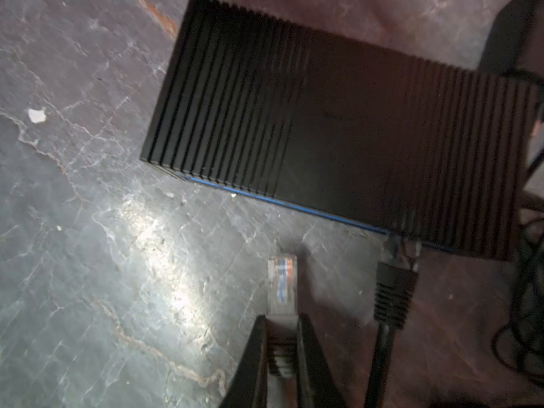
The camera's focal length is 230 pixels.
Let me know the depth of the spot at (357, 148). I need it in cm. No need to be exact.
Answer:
9 cm
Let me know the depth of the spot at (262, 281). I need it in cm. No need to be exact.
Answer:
11 cm
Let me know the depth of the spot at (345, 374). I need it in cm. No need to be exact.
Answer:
10 cm
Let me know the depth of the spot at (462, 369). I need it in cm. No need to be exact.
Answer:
10 cm
